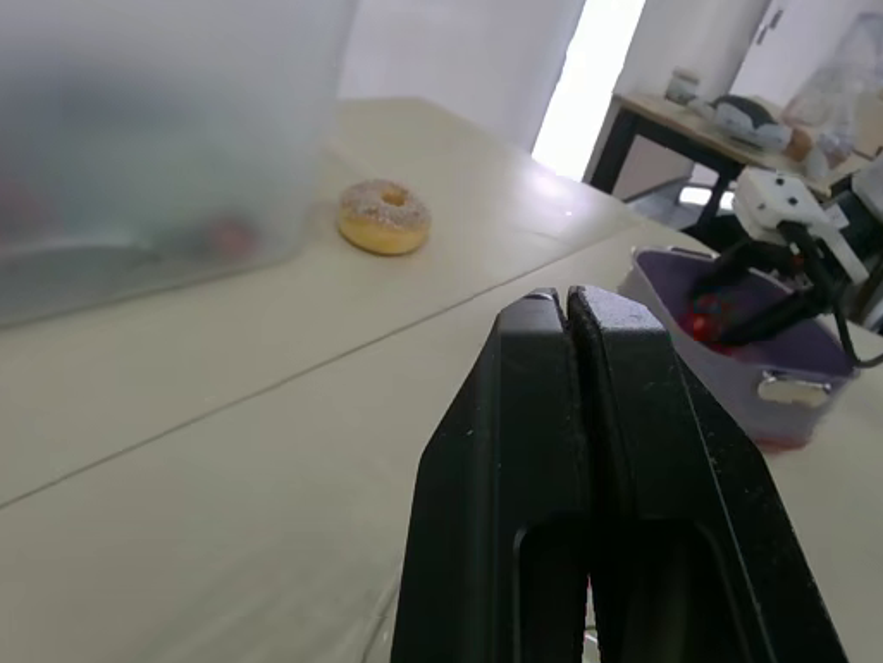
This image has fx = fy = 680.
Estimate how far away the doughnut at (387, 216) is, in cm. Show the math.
Physical size ≈ 7.3 cm
Endpoints: (338, 216), (429, 216)
Size in pixels = 429 − 338 = 91 px
Depth = focal length × physical size ÷ size in pixels = 680 × 7.3 ÷ 91 = 54.5 cm
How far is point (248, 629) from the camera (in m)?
0.252
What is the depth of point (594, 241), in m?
0.700
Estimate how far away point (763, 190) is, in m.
0.416
